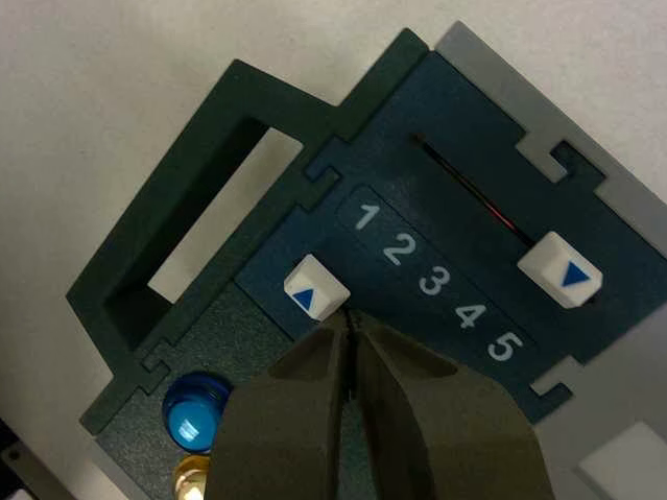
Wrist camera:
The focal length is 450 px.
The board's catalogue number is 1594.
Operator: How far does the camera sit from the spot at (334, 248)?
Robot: about 0.15 m
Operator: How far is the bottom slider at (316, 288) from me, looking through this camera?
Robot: about 0.14 m
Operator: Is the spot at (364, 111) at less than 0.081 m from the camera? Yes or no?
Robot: no
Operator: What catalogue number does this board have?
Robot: The board's catalogue number is 1594.
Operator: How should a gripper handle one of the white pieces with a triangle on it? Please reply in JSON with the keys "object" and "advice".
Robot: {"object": "white piece with a blue triangle", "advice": "Grip it gently by its sides and move it along its track without pulling it upward."}
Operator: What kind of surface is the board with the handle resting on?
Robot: It is resting on a plain, pale surface.
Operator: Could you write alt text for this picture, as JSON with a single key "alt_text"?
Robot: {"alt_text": "A dark gripper reaches over a board with a handle, white pointer knobs, the numbers 1 to 5 and round colored buttons."}
